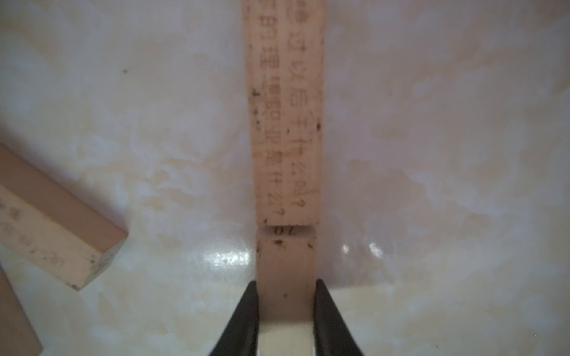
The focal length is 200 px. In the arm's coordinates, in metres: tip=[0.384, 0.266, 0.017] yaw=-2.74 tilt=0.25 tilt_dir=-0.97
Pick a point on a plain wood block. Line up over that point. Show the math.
Plain wood block: at (52, 229)
Spot straight below the gripper: (283, 292)
Error right in the image ≈ -0.092 m
Error up in the image ≈ 0.034 m
Image right, in the arm's axes = (cos(yaw), sin(yaw)) = (cos(-2.74), sin(-2.74)) = (-0.920, -0.391)
Image up, in the arm's axes = (-sin(yaw), cos(yaw)) = (0.391, -0.920)
Move = error right · image right + error up · image up = -0.092 · (-0.920, -0.391) + 0.034 · (0.391, -0.920) = (0.098, 0.005) m
Goal = tip + move = (0.384, 0.266) + (0.098, 0.005) = (0.482, 0.271) m
Length of the move = √(0.098² + 0.005²) = 0.098 m
Lined up before moving (within 0.02 m)? 0.098 ≥ 0.02, so no
